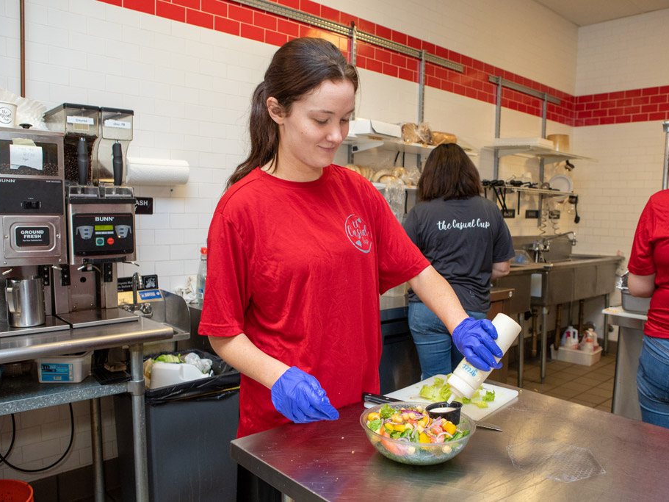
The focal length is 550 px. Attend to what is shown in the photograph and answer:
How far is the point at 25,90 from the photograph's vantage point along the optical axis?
2.64 metres

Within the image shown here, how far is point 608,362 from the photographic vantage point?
5.57 meters

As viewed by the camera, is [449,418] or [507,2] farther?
[507,2]

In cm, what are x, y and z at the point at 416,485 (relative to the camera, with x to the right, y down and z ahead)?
(17, 48, 111)

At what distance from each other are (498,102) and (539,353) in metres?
2.66

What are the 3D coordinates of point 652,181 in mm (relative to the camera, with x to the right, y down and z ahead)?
(3529, -766, 6012)

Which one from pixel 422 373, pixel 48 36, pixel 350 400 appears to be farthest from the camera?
pixel 422 373

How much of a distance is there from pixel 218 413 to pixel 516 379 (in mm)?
3221

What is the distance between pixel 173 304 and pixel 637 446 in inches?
94.6

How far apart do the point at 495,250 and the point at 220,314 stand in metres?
2.25

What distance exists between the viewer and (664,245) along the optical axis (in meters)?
2.04

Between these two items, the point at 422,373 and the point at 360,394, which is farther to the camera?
the point at 422,373

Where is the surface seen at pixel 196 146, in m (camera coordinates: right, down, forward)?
(-0.82, -0.62, 3.28)

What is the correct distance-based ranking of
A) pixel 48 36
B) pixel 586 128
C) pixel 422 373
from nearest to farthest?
1. pixel 48 36
2. pixel 422 373
3. pixel 586 128

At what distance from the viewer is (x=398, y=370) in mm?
3377

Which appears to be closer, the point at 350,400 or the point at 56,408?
the point at 350,400

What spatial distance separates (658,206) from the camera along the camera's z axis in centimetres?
206

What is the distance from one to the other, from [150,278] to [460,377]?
2246 millimetres

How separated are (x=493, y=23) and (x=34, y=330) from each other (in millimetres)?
4920

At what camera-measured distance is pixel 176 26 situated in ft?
10.3

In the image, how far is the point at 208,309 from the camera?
4.35 feet

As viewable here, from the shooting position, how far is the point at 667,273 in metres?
2.08

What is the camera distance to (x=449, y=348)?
3.09 m
